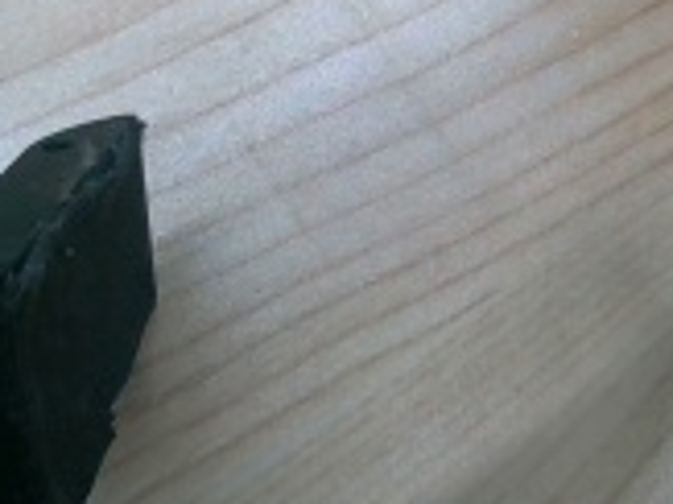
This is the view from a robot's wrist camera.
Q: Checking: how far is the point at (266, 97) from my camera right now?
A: 11.3 centimetres
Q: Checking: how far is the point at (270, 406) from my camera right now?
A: 10.1 centimetres
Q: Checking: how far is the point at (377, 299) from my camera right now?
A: 10.6 centimetres
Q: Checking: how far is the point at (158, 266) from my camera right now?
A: 10.6 centimetres
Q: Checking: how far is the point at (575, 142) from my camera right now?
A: 11.3 centimetres
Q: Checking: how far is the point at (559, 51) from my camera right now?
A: 11.7 centimetres
